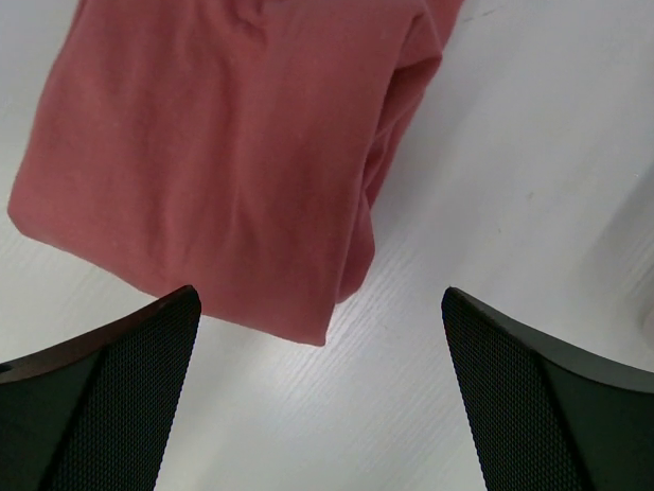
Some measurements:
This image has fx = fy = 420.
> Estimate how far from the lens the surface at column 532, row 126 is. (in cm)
Around 24.7 centimeters.
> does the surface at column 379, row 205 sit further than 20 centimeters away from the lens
yes
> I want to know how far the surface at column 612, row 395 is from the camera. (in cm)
Estimated at 6.3 centimeters.
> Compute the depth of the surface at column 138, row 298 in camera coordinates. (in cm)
Maybe 25.1 centimeters.
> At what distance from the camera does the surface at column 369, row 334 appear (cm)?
The depth is 26.3 centimeters.
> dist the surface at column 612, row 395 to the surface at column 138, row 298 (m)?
That's roughly 0.246 meters.
